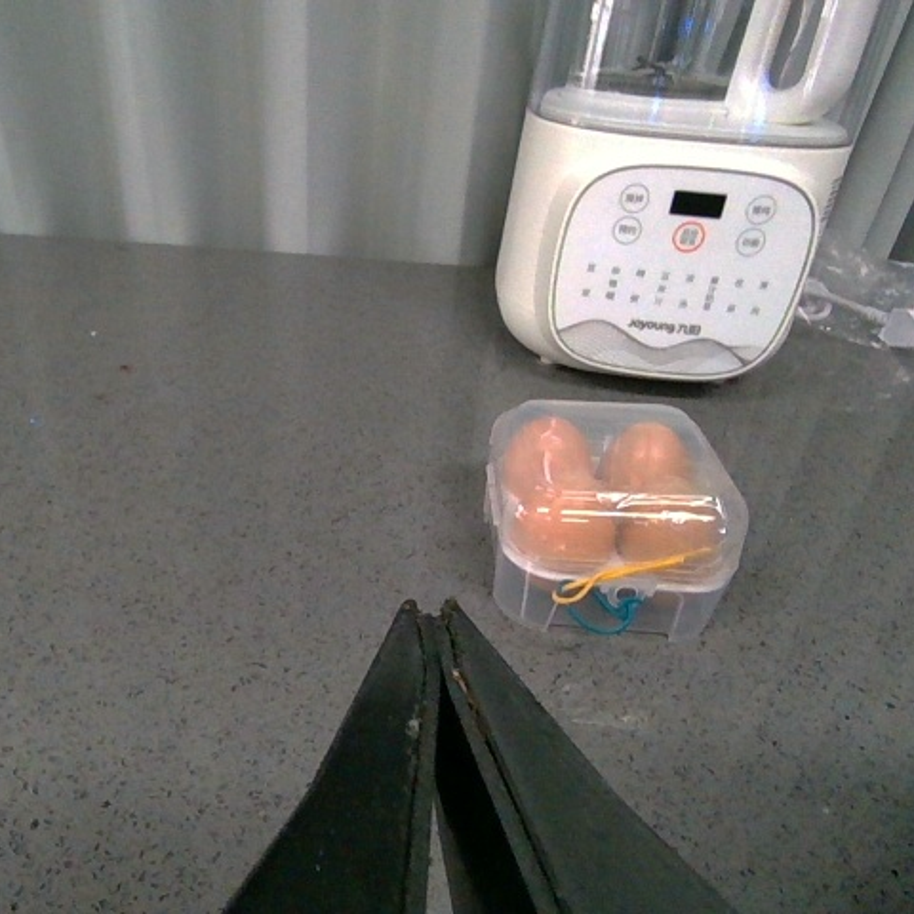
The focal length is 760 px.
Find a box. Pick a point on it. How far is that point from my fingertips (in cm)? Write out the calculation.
Where the fingertips would meet: at (416, 628), depth ≈ 10.2 cm
Box: at (614, 505), depth ≈ 30.0 cm
Forward = object depth − fingertip depth = 30.0 − 10.2 = 19.8 cm
Right of the fingertips ≈ 9.6 cm
Down from the fingertips ≈ -0.7 cm
Distance = √(forward² + right² + down²) = √(19.8² + 9.6² + (-0.7)²) = 22.0 cm
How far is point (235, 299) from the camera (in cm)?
65.2
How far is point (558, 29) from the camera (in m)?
0.506
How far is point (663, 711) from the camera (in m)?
0.293
